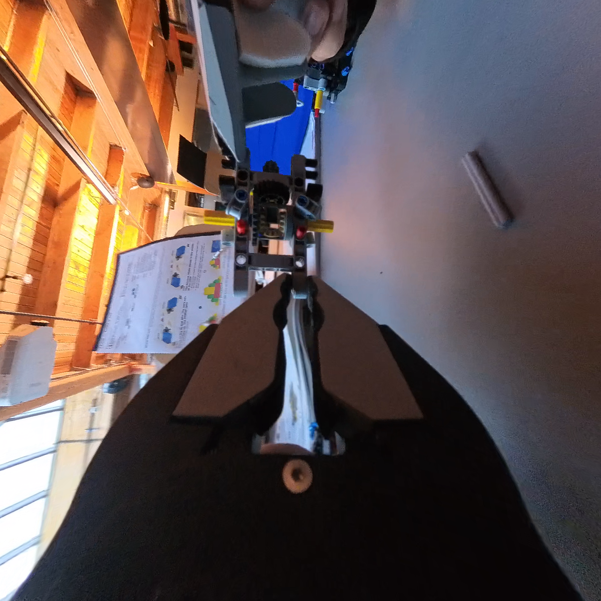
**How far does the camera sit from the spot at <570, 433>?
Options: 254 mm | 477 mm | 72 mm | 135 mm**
72 mm

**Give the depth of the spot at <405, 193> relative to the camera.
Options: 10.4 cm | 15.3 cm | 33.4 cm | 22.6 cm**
15.3 cm

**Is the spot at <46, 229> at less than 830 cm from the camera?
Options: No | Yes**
Yes

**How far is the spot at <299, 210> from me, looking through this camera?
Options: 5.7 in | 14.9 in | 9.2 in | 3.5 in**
5.7 in

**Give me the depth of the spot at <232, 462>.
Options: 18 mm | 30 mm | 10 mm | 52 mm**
52 mm

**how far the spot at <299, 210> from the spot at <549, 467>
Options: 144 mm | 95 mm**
144 mm

